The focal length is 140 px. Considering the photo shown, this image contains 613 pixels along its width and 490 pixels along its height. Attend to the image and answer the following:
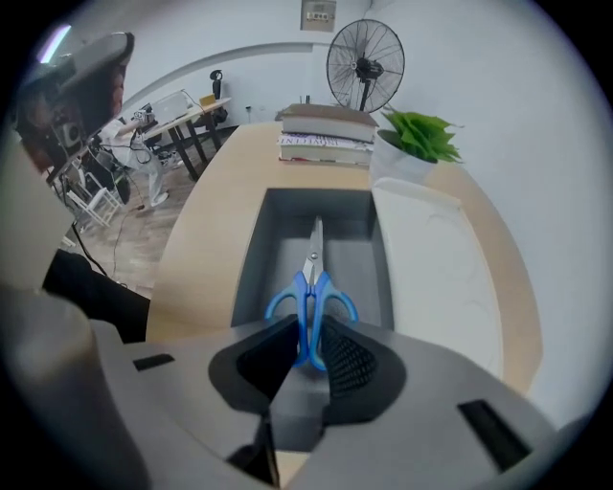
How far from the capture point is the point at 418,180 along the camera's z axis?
177 millimetres

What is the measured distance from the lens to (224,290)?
0.157 m

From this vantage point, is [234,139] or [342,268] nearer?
[342,268]

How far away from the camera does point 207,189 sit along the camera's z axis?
0.243 meters

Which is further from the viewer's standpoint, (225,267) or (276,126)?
(276,126)

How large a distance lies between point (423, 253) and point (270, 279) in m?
0.164

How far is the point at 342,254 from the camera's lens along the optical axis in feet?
0.604

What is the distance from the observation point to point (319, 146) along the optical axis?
0.270 metres

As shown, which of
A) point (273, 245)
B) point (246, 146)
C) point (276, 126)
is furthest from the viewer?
point (276, 126)

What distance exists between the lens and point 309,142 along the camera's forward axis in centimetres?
27.1

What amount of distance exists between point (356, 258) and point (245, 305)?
140 millimetres

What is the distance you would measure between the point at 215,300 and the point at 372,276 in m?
0.193

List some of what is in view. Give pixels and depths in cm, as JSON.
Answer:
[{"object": "open dark grey box", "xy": [252, 258], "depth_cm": 13.6}]

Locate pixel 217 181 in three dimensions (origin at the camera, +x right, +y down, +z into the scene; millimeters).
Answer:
(-186, -132, 254)

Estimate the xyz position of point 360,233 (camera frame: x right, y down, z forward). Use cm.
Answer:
(7.4, -1.8, 19.9)

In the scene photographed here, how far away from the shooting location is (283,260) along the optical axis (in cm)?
17.8

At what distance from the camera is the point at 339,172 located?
0.910 ft

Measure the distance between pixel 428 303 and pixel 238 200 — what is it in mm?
283
